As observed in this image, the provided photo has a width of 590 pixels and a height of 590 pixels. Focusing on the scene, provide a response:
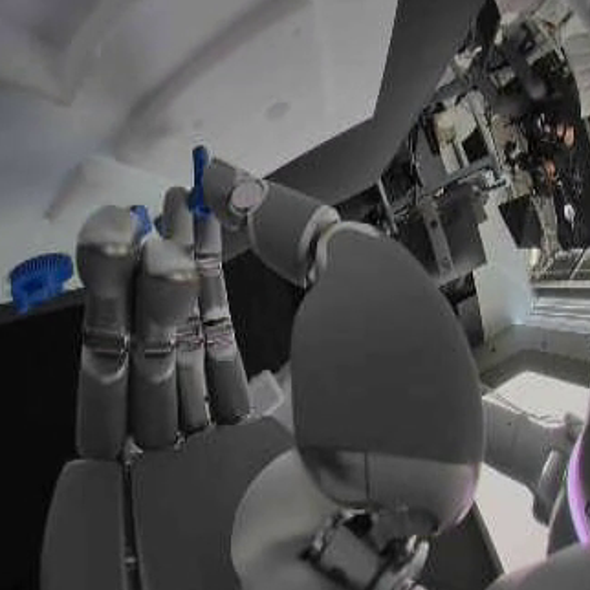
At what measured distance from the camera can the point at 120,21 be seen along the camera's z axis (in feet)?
0.147

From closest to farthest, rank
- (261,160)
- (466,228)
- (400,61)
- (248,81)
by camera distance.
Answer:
(248,81), (400,61), (261,160), (466,228)

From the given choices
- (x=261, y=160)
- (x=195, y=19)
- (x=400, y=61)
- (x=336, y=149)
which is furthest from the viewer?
(x=336, y=149)

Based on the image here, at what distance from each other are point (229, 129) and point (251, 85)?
1.32 inches

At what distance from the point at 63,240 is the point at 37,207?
0.196 feet

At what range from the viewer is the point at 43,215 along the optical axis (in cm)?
9.6

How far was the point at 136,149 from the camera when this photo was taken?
0.341 feet

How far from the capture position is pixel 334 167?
0.338m

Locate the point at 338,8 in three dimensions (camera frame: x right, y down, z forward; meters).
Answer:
(0.025, -0.104, 0.083)

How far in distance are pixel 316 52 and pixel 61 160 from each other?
0.454 feet

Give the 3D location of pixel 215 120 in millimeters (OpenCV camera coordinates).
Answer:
(-42, -78, 118)

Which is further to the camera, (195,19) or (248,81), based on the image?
(248,81)

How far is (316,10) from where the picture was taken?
8.0 centimetres

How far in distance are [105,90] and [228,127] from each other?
0.077m

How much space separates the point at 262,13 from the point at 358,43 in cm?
6.9

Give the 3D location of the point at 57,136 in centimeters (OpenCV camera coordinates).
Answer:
(-10.0, -5.4, 6.4)

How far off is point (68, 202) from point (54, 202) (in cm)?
1.0

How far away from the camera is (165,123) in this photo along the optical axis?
3.92 inches

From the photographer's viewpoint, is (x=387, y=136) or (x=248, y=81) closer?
(x=248, y=81)

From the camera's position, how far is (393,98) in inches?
7.86

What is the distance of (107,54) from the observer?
5.2 centimetres

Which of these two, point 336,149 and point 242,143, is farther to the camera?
point 336,149

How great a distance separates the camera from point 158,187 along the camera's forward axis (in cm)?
15.5
